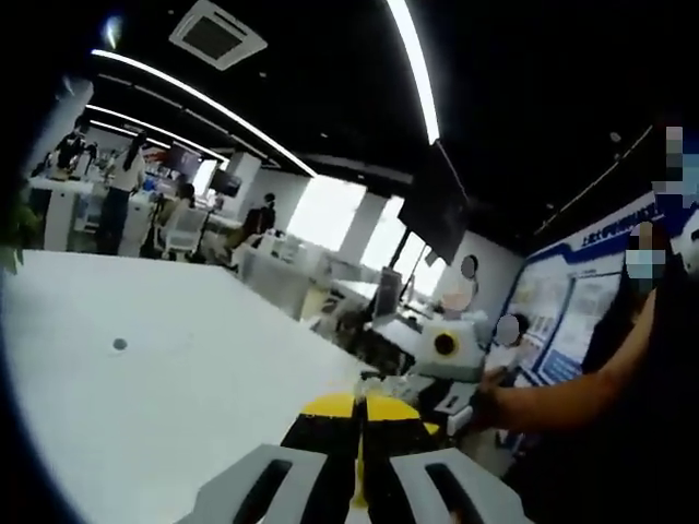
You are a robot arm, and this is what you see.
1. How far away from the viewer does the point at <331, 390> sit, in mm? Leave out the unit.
566
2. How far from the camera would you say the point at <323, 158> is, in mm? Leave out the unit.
4225
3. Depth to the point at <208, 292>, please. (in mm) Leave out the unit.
747
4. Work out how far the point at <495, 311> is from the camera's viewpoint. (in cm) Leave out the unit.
386.0
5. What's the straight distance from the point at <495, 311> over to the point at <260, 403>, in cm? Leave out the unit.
442.5
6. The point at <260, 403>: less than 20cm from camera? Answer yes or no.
No
